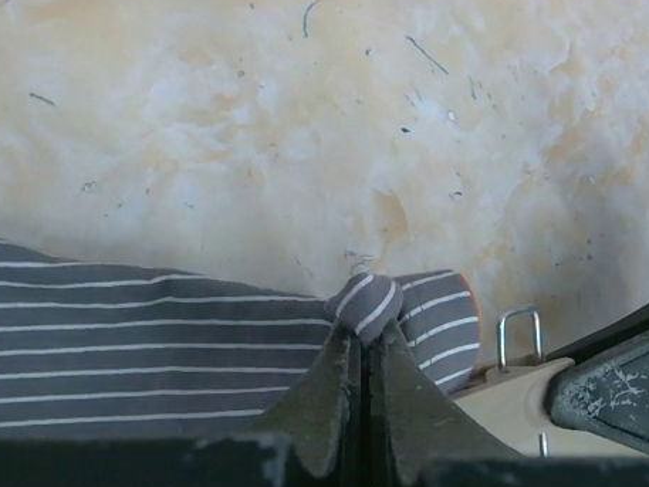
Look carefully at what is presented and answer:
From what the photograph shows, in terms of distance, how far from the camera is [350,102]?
0.797 feet

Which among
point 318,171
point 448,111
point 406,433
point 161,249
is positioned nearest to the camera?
point 406,433

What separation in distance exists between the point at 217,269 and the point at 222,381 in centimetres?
3.7

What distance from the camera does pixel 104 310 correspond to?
19.1 cm

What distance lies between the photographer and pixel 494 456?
2.76 inches

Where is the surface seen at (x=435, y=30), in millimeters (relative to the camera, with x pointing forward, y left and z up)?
(269, -49, 94)

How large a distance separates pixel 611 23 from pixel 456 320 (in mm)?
245

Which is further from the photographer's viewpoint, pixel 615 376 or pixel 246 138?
pixel 246 138

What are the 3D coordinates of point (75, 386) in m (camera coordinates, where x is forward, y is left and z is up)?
(0.185, 0.073, -0.042)

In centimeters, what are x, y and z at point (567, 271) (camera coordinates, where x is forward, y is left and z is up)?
(27.2, -11.1, -1.3)

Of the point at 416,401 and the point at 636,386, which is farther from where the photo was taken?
the point at 636,386

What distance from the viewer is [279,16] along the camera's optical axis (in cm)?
23.8

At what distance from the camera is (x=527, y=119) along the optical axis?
28.1 cm

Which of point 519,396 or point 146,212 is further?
point 146,212

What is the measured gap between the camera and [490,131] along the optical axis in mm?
270

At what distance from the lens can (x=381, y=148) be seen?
0.24m

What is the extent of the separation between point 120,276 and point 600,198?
222mm

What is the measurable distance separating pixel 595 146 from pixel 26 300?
25.6 cm

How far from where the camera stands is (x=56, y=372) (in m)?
0.18

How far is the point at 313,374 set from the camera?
0.11 meters

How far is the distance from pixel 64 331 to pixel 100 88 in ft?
0.26

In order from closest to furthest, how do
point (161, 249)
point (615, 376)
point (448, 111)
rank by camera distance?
point (615, 376) < point (161, 249) < point (448, 111)

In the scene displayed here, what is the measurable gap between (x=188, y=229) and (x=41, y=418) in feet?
0.23
